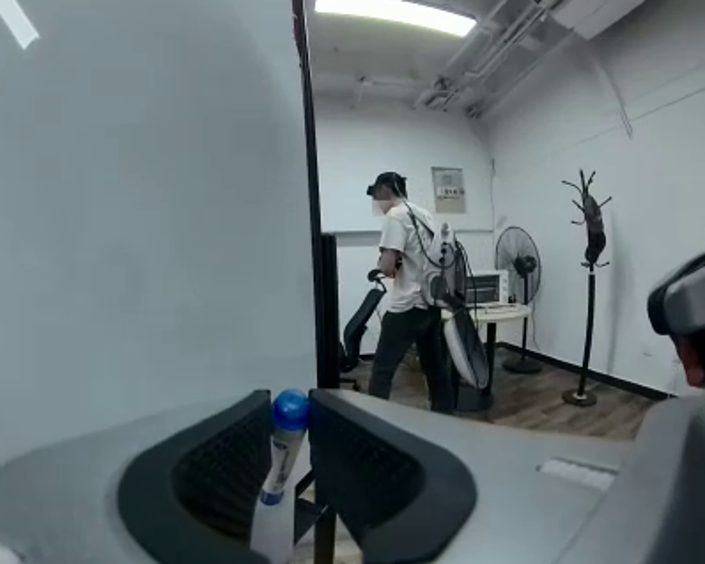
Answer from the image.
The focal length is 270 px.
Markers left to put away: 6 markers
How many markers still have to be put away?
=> There are 6 markers left to put away.
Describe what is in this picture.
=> A gripper with black jaws holds a white and blue marker-like object, while a person in a white shirt and dark trousers is in the room behind, near a round table and a fan.
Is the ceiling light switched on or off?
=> The ceiling light is on.
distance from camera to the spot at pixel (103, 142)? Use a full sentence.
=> The image puts the spot at pixel (103, 142) at a depth of 10.2 centimeters.
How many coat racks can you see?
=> Just one
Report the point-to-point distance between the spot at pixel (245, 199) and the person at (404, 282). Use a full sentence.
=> The distance from the spot at pixel (245, 199) to the person at (404, 282) is 143.2 centimeters.
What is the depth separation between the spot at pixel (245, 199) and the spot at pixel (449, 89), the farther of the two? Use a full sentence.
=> Seen from the camera, the spot at pixel (449, 89) lies further off than the spot at pixel (245, 199) by about 240.5 centimeters.
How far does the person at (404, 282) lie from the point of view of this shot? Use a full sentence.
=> The image puts the person at (404, 282) at a depth of 159.2 centimeters.
